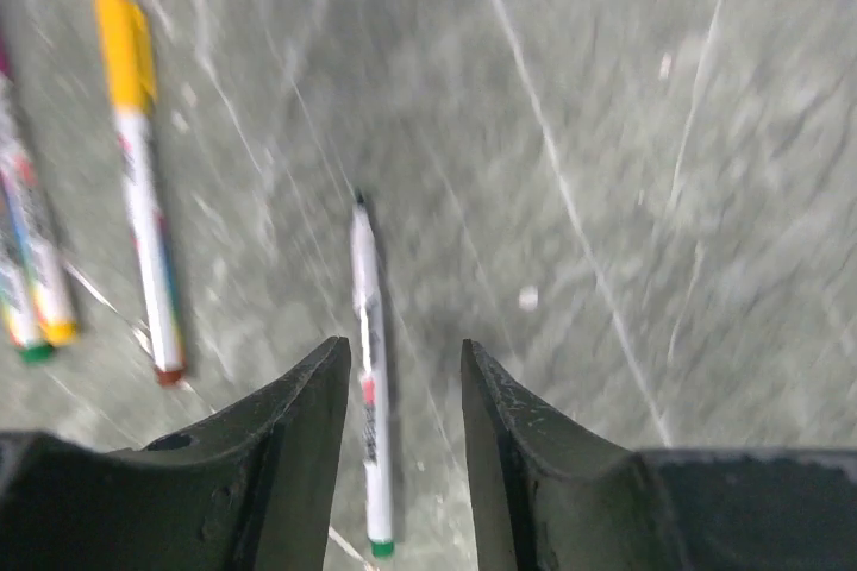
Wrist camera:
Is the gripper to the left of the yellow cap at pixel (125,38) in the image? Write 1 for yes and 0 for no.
0
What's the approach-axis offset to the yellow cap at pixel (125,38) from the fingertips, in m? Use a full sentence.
For the fingertips to be even with the yellow cap at pixel (125,38), the arm must advance 0.100 m.
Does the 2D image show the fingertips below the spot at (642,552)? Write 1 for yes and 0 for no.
0.
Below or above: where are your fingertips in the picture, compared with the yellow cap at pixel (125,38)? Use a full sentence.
In the picture, the fingertips are below the yellow cap at pixel (125,38).
